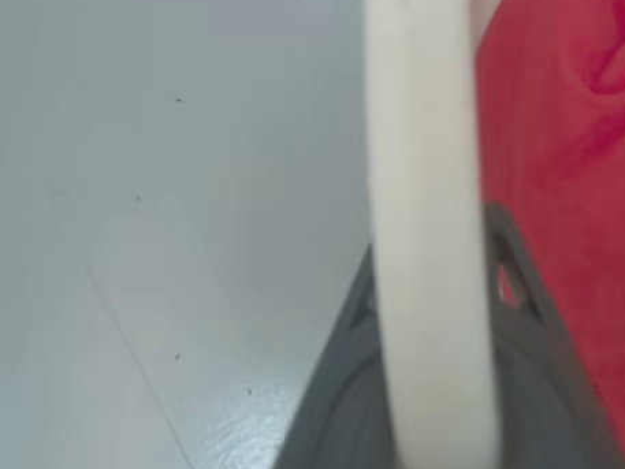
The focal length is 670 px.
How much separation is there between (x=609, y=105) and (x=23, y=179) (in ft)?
0.716

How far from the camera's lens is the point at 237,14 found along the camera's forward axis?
0.272 m

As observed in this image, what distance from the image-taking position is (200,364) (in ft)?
0.901

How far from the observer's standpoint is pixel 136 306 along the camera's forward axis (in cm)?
27.8

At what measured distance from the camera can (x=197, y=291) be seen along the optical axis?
0.904 feet

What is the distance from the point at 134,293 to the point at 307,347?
2.69 inches

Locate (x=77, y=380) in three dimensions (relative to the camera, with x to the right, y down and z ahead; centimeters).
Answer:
(-8.5, 5.4, 27.8)

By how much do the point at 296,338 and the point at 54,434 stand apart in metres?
0.093

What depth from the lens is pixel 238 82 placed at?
27.3cm

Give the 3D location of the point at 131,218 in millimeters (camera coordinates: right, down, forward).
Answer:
(-67, -7, 278)

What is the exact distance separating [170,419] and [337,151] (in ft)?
0.387

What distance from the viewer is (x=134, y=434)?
0.903 feet

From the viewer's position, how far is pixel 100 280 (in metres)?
0.279

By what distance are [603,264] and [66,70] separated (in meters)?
0.217

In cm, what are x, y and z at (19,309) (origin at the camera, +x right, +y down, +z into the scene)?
(-10.6, 2.7, 28.0)

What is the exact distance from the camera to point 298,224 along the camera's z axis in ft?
0.883

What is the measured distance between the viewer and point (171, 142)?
276 mm
